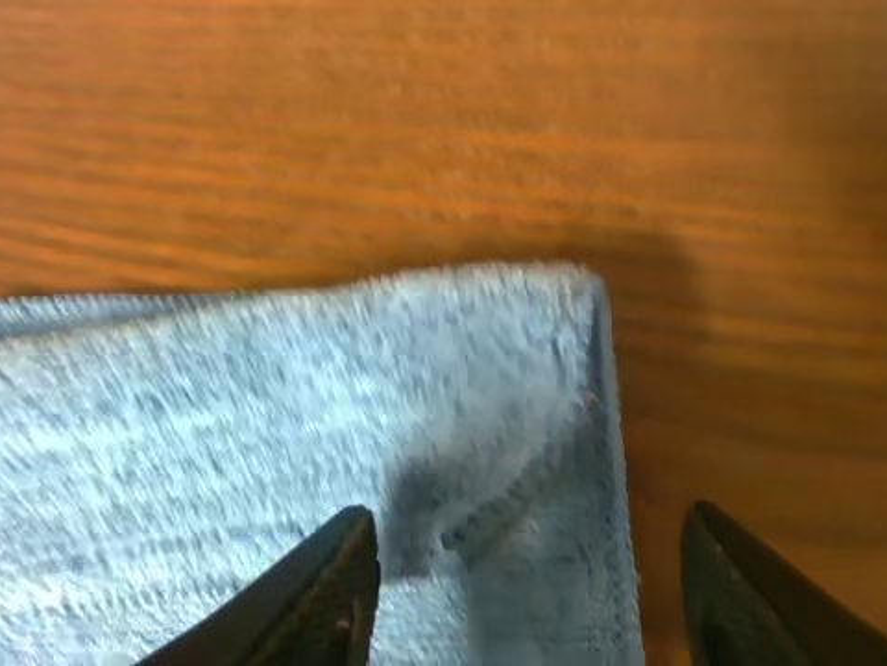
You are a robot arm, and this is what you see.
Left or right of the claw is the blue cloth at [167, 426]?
left
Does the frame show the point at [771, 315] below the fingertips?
no
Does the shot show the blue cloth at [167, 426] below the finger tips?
no
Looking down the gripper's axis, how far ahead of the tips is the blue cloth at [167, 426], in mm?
about 40 mm
